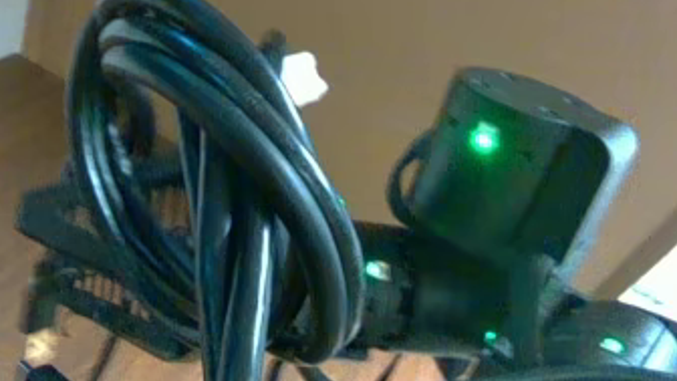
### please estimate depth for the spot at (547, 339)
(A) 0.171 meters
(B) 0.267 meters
(B) 0.267 meters

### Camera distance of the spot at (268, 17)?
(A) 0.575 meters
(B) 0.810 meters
(B) 0.810 meters

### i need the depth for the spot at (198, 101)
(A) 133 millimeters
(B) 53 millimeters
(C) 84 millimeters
(C) 84 millimeters

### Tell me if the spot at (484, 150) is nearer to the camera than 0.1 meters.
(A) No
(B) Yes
(A) No

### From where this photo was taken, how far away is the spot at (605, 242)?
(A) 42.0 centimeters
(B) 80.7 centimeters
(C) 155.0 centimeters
(B) 80.7 centimeters

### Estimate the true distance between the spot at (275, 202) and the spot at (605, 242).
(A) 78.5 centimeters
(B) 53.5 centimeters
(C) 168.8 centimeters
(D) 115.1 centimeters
(A) 78.5 centimeters

